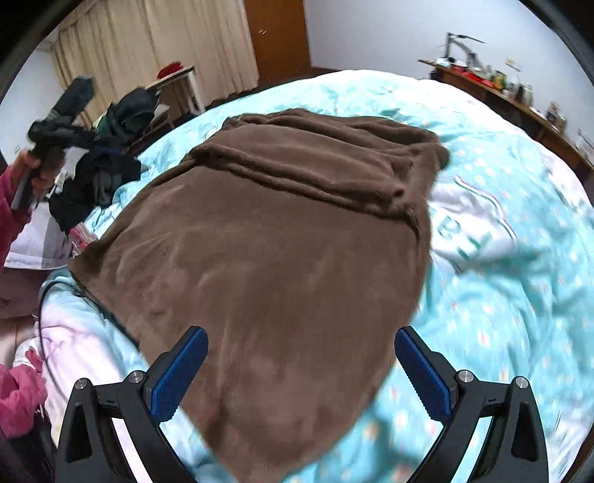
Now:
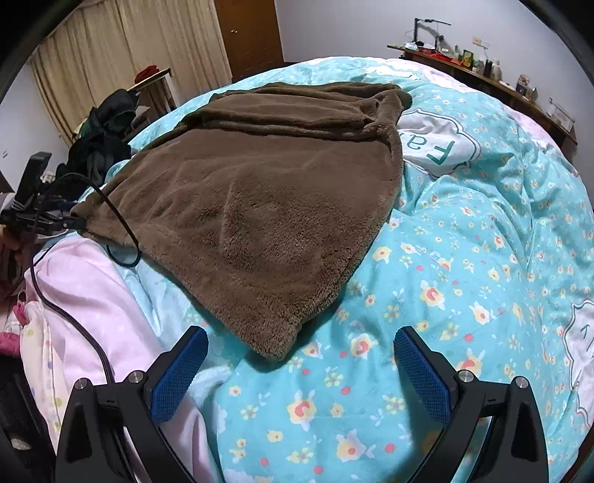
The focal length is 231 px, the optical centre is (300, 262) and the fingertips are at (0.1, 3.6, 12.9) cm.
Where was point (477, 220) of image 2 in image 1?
[490, 353]
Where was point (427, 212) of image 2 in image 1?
[441, 334]
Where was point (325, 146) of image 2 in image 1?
[345, 223]
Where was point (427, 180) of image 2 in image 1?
[451, 277]
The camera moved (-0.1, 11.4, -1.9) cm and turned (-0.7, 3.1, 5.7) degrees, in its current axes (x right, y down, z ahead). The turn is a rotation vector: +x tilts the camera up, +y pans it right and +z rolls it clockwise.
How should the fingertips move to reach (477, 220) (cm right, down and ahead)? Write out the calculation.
In image 1: (490, 353)
Lens distortion: too large to triangulate
Estimated depth ~ 19.2 cm
Right of the camera ~ 19.1 cm
Down from the camera ~ -4.6 cm
From the fingertips = (right, down, depth) - fingertips = (19.1, -4.6, 19.2) - (0.1, 3.6, 12.9) = (19.0, -8.2, 6.3) cm
Between the fingers? no
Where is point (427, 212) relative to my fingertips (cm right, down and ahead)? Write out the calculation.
In image 1: (441, 334)
Lens distortion: too large to triangulate
Estimated depth ~ 22.9 cm
Right of the camera ~ 14.3 cm
Down from the camera ~ -5.7 cm
From the fingertips = (right, down, depth) - fingertips = (14.3, -5.7, 22.9) - (0.1, 3.6, 12.9) = (14.2, -9.3, 10.0) cm
Between the fingers? no
